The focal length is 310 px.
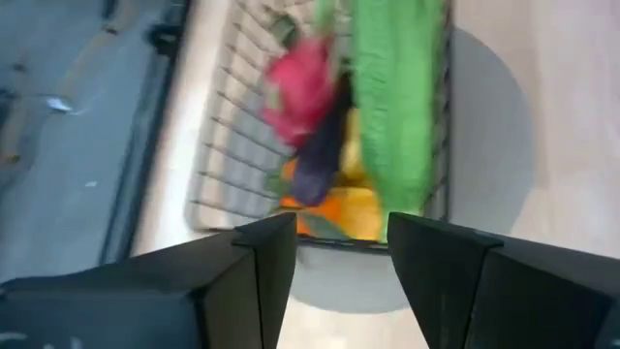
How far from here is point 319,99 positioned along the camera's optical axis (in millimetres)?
319

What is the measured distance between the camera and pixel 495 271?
0.059 metres

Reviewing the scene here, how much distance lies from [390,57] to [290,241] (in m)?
0.189

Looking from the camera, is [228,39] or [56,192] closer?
[228,39]

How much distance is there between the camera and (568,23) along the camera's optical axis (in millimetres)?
349

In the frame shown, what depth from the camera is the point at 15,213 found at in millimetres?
1904

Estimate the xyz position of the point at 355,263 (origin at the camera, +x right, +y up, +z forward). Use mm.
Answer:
(46, -94, 343)

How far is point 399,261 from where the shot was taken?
0.101 meters

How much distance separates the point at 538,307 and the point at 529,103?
359 millimetres

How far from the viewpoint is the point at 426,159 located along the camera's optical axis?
23.2cm

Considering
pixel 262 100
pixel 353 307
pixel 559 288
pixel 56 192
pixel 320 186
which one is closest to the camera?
pixel 559 288

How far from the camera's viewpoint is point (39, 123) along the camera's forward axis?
2.142 metres

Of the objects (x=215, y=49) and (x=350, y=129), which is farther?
(x=215, y=49)

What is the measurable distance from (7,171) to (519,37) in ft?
9.342

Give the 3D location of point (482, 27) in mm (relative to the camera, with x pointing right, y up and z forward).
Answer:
(213, 187, 388)

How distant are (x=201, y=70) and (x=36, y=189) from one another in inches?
80.44

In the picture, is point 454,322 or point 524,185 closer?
point 454,322

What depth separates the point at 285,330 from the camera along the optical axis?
0.343 meters

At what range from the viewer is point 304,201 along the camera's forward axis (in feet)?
0.868

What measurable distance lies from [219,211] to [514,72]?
1.331ft

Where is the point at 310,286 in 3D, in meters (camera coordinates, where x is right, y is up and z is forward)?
(-0.003, -0.122, 0.351)

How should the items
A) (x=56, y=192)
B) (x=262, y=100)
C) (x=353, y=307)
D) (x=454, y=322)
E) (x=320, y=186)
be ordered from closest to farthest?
1. (x=454, y=322)
2. (x=320, y=186)
3. (x=353, y=307)
4. (x=262, y=100)
5. (x=56, y=192)

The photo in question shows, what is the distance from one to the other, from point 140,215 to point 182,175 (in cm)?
9.3
